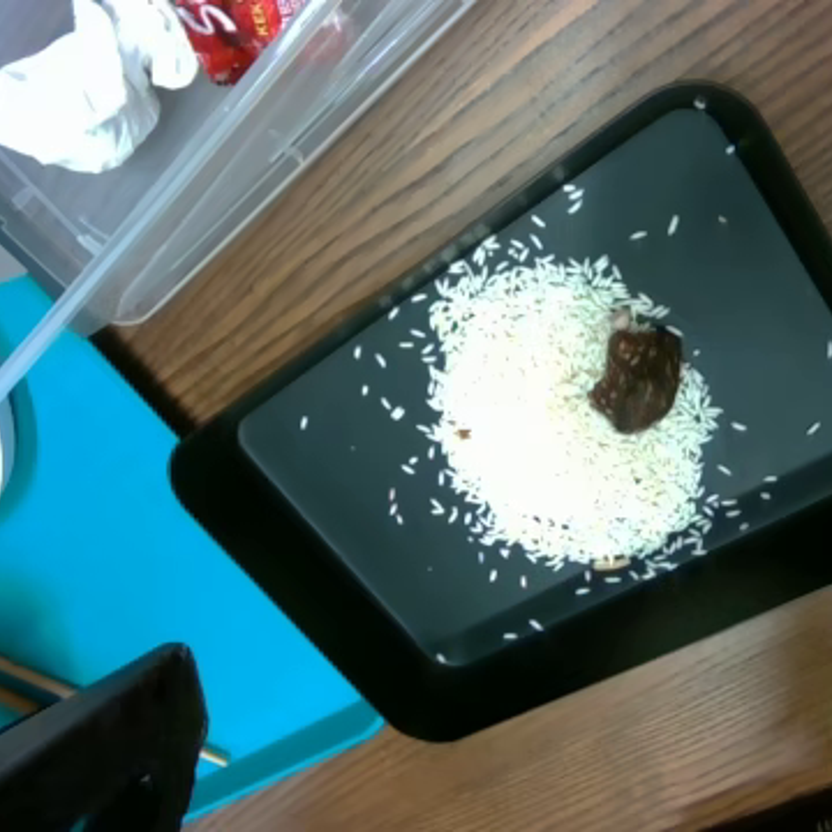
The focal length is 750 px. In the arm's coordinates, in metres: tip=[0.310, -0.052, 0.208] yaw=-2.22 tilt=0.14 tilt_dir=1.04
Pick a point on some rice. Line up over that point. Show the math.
Rice: pixel (576, 488)
Spot straight below the gripper: (604, 265)
Error right in the picture: about -0.007 m
Error up in the picture: about -0.100 m
Picture right, in the arm's axes = (cos(yaw), sin(yaw)) = (cos(-2.22), sin(-2.22)) = (-0.605, -0.797)
Picture up, in the arm's axes = (-sin(yaw), cos(yaw)) = (0.797, -0.605)
Move = error right * picture right + error up * picture up = -0.007 * (-0.605, -0.797) + (-0.100) * (0.797, -0.605) = (-0.075, 0.066) m
New position = tip + move = (0.310, -0.052) + (-0.075, 0.066) = (0.235, 0.014) m
Length of the move = sqrt((-0.075)^2 + 0.066^2) = 0.100 m
Already lined up (within 0.02 m)? 0.100 >= 0.02, so no
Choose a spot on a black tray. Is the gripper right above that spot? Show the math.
Black tray: pixel (375, 581)
Spot straight below the gripper: (604, 265)
Error right in the picture: about -0.105 m
Error up in the picture: about -0.164 m
Picture right, in the arm's axes = (cos(yaw), sin(yaw)) = (cos(-2.22), sin(-2.22)) = (-0.605, -0.797)
Picture up, in the arm's axes = (-sin(yaw), cos(yaw)) = (0.797, -0.605)
Move = error right * picture right + error up * picture up = -0.105 * (-0.605, -0.797) + (-0.164) * (0.797, -0.605) = (-0.067, 0.183) m
New position = tip + move = (0.310, -0.052) + (-0.067, 0.183) = (0.243, 0.131) m
Length of the move = sqrt((-0.067)^2 + 0.183^2) = 0.195 m
Lined up (within 0.02 m)? 0.195 >= 0.02, so no
